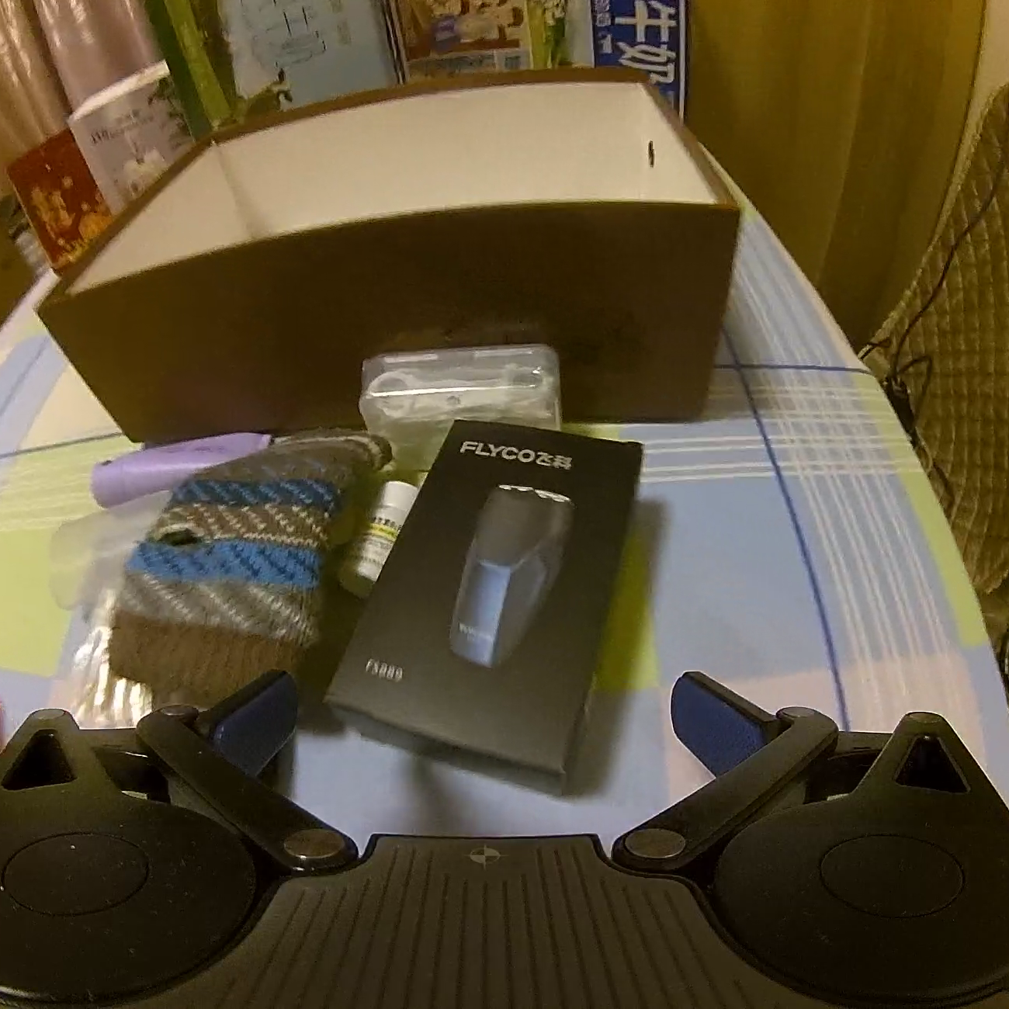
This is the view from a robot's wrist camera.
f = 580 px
Question: How much is the width of the black FLYCO box located at 507,583?
a) 115 millimetres
b) 77 millimetres
Answer: b)

Question: How far away from the viewer does the checked tablecloth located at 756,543 sit?
a) 236 millimetres
b) 140 millimetres
Answer: a)

Question: Work out whether the cardboard box located at 407,310 or the knit pouch is the more distant one.
a) the knit pouch
b) the cardboard box
Answer: b)

